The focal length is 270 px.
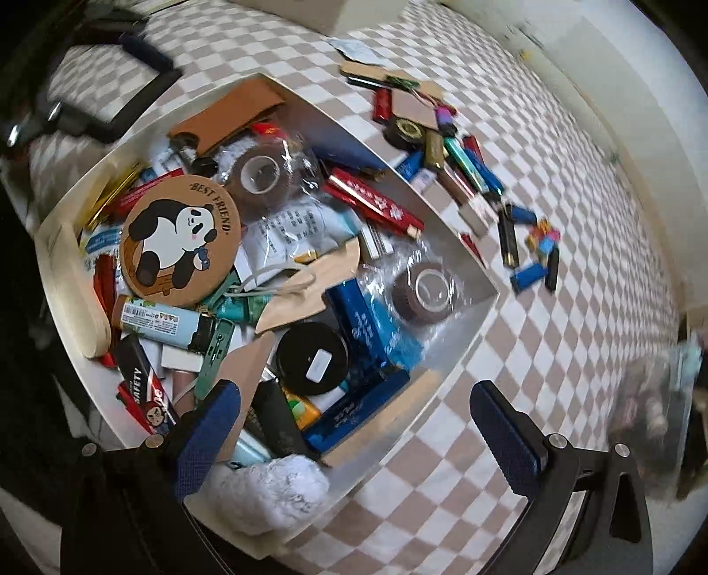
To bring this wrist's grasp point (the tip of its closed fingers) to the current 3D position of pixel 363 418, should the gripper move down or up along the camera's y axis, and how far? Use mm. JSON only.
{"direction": "down", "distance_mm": 40}

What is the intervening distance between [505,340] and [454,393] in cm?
8.8

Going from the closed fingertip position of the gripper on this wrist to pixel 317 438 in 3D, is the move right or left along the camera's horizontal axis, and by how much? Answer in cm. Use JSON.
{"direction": "left", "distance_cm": 2.8}

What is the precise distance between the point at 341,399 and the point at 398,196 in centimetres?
15.8

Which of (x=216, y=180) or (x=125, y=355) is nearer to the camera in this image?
(x=125, y=355)

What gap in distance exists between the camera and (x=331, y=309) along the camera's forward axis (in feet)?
0.59

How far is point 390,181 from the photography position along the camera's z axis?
199mm

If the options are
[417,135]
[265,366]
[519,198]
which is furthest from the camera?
[519,198]

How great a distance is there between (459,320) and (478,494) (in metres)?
0.19

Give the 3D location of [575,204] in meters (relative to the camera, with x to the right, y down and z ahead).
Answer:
(0.444, -0.203, 0.394)

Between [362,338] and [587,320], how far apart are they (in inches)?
15.90

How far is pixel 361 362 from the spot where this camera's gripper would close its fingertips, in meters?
0.05

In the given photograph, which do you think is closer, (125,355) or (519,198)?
(125,355)

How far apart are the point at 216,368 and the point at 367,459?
4.35 inches

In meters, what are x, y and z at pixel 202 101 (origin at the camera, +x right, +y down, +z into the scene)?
(-0.145, -0.190, 0.171)

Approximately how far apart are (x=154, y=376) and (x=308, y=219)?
14.7 centimetres

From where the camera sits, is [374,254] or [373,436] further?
[374,254]

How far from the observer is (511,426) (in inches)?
2.88

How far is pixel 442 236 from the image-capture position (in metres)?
0.20

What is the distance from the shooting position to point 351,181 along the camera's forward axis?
0.594ft

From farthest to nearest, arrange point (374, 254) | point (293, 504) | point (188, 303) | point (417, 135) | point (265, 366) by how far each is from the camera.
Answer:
point (417, 135) > point (374, 254) > point (265, 366) > point (188, 303) > point (293, 504)

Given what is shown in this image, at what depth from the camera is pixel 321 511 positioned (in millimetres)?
131

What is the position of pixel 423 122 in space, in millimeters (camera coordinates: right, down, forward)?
(86, -234, 287)

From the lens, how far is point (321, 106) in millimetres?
260

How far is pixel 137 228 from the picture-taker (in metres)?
0.14

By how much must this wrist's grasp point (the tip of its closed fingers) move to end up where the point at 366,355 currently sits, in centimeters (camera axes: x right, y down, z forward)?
(0.5, -0.3, 4.9)

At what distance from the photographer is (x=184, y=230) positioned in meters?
0.15
